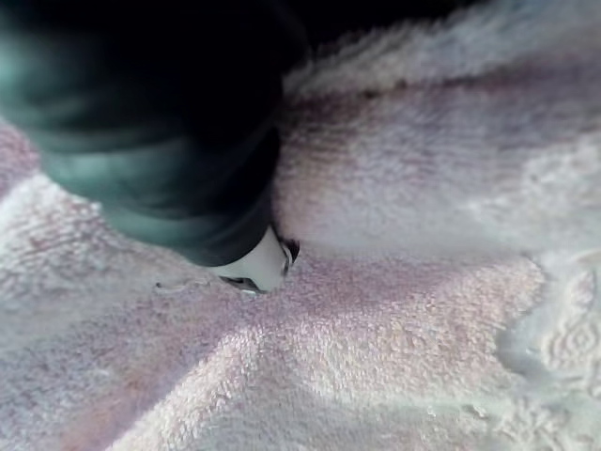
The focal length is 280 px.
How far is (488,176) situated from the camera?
100 millimetres

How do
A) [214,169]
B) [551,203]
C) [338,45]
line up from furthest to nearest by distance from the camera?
[551,203], [338,45], [214,169]

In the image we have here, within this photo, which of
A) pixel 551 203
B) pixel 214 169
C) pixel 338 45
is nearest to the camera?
pixel 214 169

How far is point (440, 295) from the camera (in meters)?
0.114

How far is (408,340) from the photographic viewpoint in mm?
113

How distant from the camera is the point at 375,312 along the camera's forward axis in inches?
4.45

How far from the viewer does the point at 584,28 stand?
0.077 m

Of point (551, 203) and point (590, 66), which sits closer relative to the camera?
point (590, 66)

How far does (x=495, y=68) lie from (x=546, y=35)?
0.054 ft

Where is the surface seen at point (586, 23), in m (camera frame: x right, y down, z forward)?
(0.082, -0.060, 0.075)

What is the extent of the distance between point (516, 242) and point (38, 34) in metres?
0.150

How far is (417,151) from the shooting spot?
9.4 cm

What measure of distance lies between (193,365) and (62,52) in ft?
0.357

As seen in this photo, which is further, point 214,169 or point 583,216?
point 583,216

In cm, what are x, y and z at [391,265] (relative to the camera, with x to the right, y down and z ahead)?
(3.9, 1.1, 11.3)

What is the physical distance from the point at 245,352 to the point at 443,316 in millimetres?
81

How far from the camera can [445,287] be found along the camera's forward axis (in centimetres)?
11.4

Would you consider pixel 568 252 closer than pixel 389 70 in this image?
No

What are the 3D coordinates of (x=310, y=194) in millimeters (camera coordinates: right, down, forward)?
(6, -15, 97)

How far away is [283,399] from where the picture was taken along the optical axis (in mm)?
119

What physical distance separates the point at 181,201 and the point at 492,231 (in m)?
0.114

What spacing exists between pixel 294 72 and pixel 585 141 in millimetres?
98

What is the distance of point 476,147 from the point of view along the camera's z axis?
96 mm
